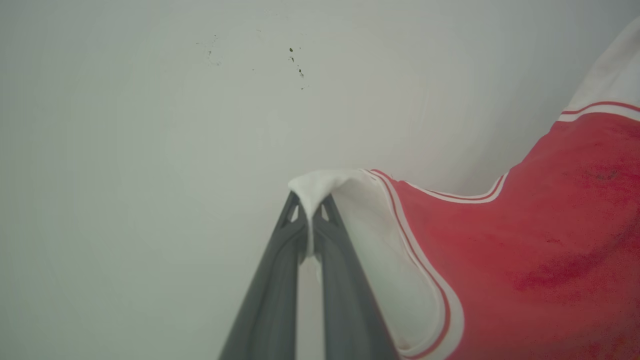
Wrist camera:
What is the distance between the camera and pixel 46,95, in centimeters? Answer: Estimated at 25.2 cm.
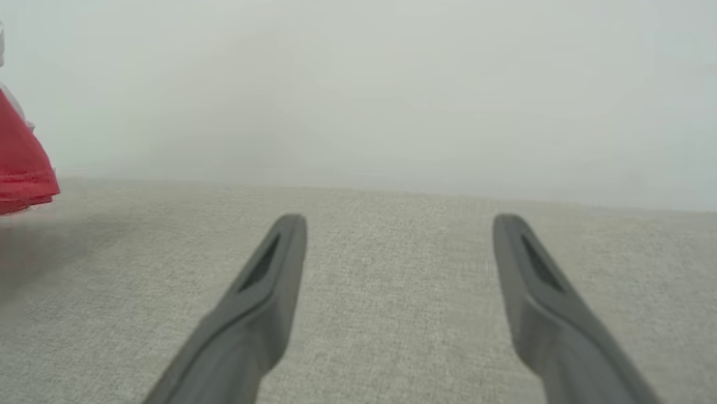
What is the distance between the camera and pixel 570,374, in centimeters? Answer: Estimated at 6.9 cm.
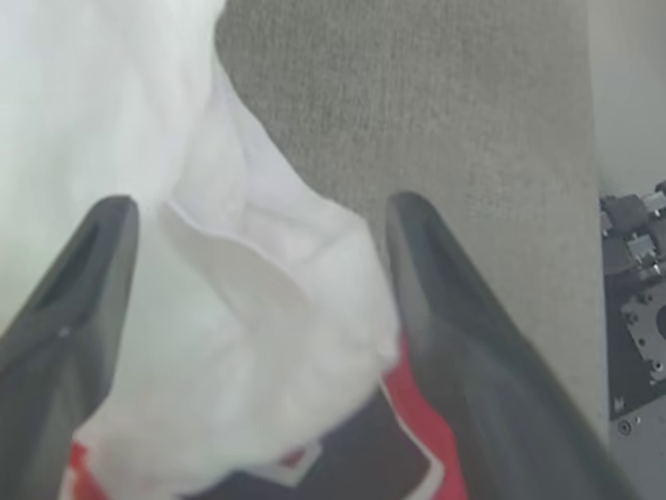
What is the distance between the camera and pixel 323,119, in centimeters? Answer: Estimated at 17.6 cm.
